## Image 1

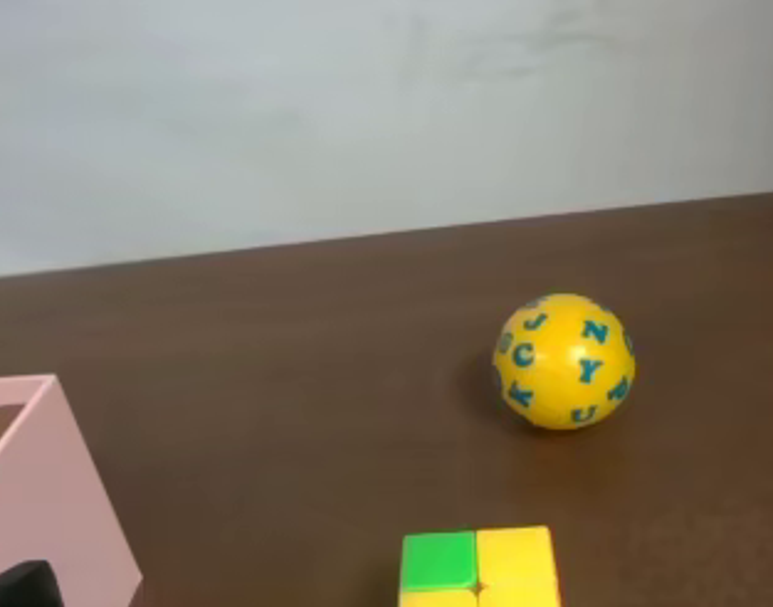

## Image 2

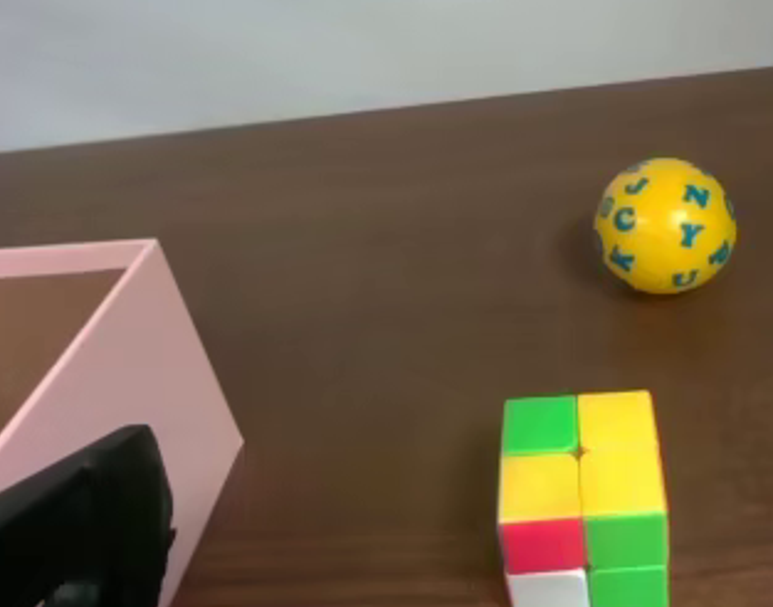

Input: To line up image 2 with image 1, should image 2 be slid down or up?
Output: Down.
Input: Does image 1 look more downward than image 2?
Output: No.
